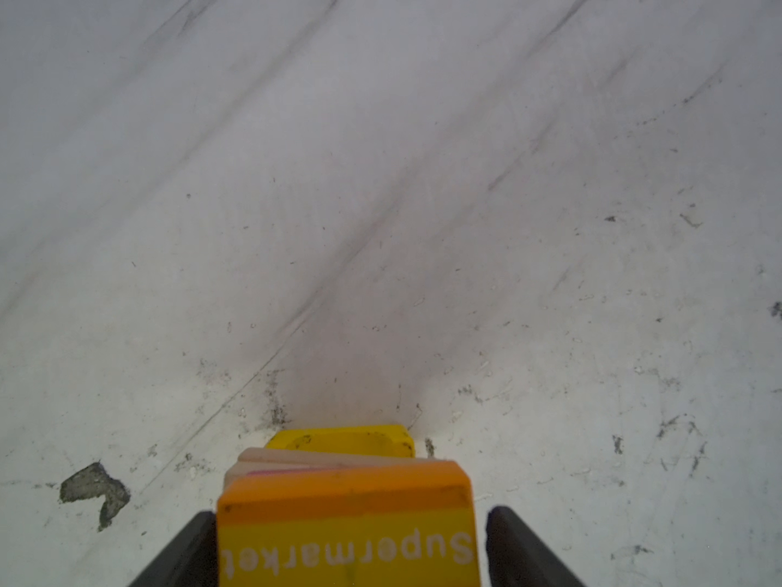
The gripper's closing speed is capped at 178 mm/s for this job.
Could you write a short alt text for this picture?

A gripper holds a small orange and yellow block with printed lettering above a scuffed white surface.

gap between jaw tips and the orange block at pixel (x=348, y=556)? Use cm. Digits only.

1.3

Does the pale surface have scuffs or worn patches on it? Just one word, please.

Yes

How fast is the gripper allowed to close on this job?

The gripper may close at up to 178 mm/s.

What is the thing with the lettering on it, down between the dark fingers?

It is an orange and yellow block with the word "Supermarket" printed on it upside down.

